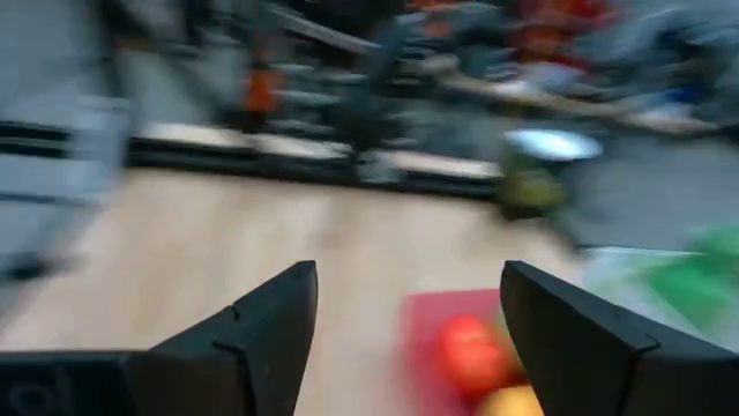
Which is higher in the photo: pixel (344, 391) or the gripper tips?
The gripper tips.
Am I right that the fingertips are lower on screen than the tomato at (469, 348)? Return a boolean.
False.
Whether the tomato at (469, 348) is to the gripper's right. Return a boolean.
True
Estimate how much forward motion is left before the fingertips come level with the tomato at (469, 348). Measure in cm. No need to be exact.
16 cm.
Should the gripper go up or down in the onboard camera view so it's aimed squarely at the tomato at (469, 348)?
Down.
